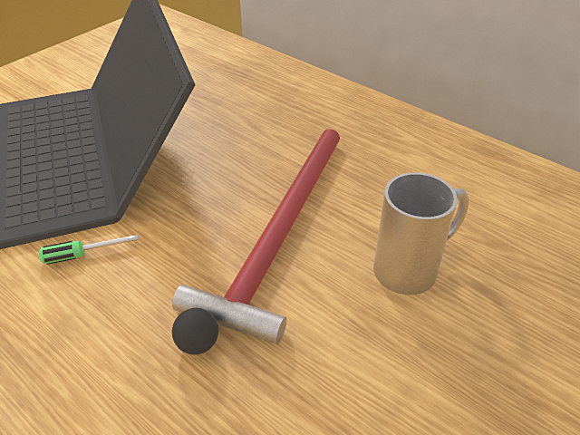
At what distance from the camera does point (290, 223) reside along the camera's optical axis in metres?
0.633

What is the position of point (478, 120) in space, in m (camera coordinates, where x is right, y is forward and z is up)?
(0.354, 1.061, 0.182)

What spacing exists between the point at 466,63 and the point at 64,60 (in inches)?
27.52

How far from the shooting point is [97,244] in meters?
0.616

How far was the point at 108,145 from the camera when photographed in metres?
0.728

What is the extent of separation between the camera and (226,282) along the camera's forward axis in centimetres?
59.3

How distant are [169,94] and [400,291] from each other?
320 millimetres

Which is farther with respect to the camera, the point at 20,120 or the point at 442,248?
the point at 20,120

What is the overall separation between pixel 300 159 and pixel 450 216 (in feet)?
0.905

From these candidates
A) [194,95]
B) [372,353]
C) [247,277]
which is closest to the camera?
[372,353]

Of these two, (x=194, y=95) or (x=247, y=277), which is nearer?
(x=247, y=277)

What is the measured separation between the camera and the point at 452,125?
0.804 metres

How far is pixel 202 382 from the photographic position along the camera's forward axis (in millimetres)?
507

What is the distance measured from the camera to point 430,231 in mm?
518

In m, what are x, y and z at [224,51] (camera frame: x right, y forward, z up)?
(-0.113, 0.970, 0.286)

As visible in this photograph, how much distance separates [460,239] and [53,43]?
2348mm

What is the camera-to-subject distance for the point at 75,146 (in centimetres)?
74.7
